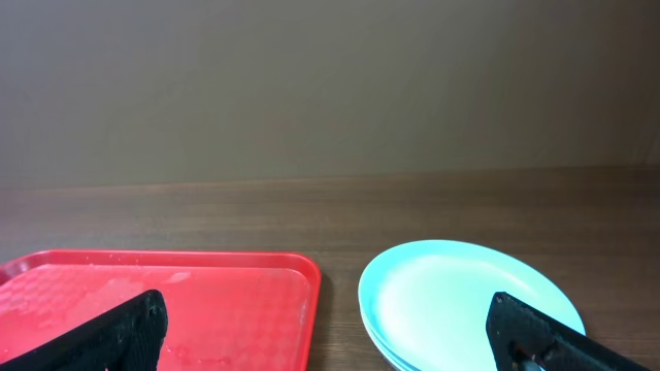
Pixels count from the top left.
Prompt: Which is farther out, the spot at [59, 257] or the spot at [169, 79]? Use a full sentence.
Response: Checking the spot at [59, 257] against the spot at [169, 79], the farther from the camera turns out to be the spot at [169, 79].

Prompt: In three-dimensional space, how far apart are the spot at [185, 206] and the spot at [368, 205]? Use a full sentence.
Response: Taking depth into account, the spot at [185, 206] and the spot at [368, 205] are 30.7 centimetres apart.

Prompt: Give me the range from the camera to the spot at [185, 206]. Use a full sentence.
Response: The picture puts the spot at [185, 206] at a depth of 56.3 centimetres.

